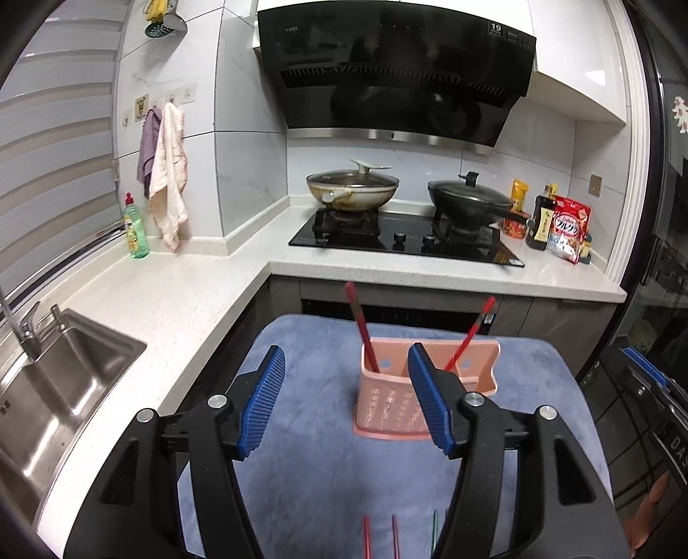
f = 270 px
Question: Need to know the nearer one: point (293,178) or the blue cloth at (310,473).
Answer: the blue cloth at (310,473)

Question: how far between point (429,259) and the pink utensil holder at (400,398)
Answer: 52.3 cm

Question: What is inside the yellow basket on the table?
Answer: The basket is pink; it holds red sticks.

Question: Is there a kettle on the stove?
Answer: No, the stove holds two lidded pans.

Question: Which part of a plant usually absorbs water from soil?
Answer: The roots

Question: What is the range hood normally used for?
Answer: Drawing away cooking smoke and steam

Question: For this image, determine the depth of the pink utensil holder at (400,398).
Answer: 28.5 cm

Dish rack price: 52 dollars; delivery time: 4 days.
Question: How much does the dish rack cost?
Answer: 52 dollars

